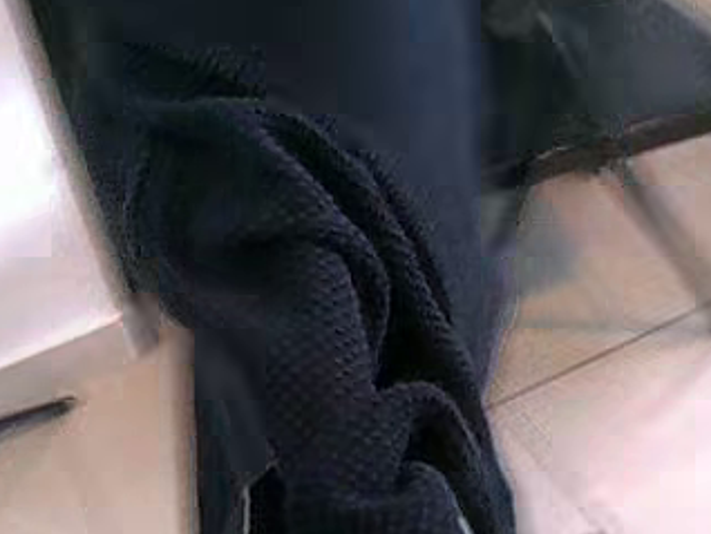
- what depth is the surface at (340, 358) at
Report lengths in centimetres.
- Roughly 7.8 cm.
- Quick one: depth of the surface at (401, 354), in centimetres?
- Roughly 9.4 cm.
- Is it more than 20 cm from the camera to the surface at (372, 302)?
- No.
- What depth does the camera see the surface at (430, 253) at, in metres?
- Roughly 0.105 m.
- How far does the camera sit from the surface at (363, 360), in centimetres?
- Roughly 7.9 cm.
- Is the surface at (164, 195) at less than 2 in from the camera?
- No.
